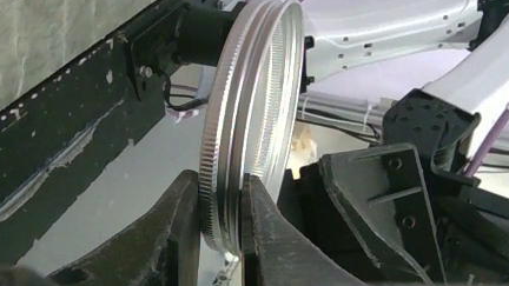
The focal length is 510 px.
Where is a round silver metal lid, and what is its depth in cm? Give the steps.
Position in the image: (250, 53)
Edges: (227, 251), (269, 0)
Apparent size = sqrt((269 - 227)^2 + (251 - 0)^2) = 254 px
Physical size ≈ 7.5 cm
Depth = focal length * physical size / apparent size = 510 * 7.5 / 254 = 15.1 cm
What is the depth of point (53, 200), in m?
0.427
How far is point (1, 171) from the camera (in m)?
0.372
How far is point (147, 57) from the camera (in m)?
0.515
